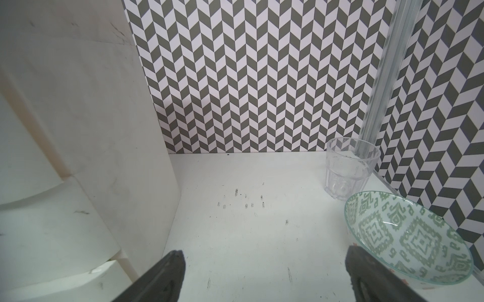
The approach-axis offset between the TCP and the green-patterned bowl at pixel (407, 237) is 9 cm.
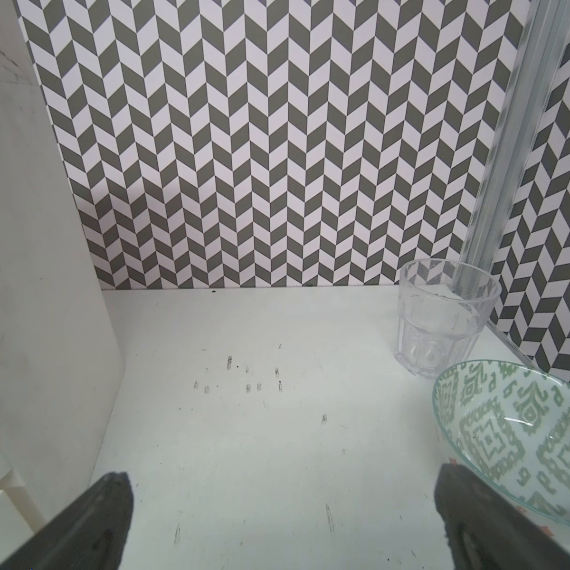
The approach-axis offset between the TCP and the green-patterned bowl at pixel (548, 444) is 10 cm.
